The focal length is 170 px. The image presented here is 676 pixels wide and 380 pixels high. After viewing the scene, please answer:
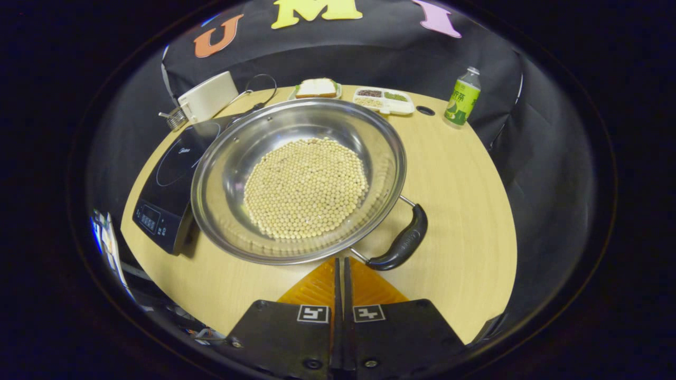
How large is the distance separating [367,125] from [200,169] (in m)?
0.25

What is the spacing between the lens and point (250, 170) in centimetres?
23.6

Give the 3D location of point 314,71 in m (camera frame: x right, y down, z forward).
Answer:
(-0.103, -0.567, 0.514)

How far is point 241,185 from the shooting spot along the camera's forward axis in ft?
0.73

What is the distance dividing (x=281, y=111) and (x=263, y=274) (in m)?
0.27

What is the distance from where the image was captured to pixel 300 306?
0.07m

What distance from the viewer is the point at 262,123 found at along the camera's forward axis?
0.767 feet

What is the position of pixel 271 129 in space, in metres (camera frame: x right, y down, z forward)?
(-0.112, -0.122, 0.245)

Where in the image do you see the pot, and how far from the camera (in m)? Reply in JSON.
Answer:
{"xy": [298, 179], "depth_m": 0.227}

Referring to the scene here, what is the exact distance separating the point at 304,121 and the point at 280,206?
0.521 feet

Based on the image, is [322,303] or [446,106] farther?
[446,106]

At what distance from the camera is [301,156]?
245 millimetres

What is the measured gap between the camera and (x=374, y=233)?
8.23 inches

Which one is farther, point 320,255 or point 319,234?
point 319,234

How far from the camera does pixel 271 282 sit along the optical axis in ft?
0.57

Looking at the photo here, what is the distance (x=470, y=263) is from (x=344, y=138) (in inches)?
11.29

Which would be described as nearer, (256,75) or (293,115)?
(293,115)

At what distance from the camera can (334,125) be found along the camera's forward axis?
245 mm

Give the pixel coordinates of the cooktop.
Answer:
(169, 185)
